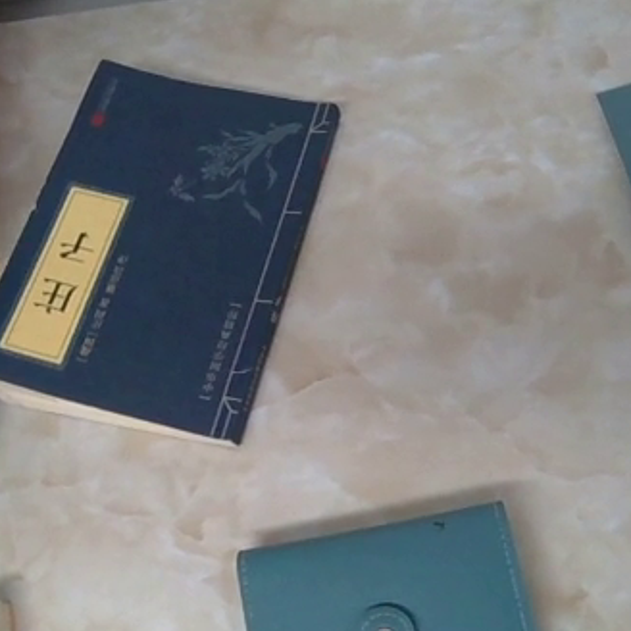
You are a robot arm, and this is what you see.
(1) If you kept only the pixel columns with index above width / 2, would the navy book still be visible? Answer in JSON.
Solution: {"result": "no"}
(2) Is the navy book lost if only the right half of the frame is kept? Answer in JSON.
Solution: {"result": "yes"}
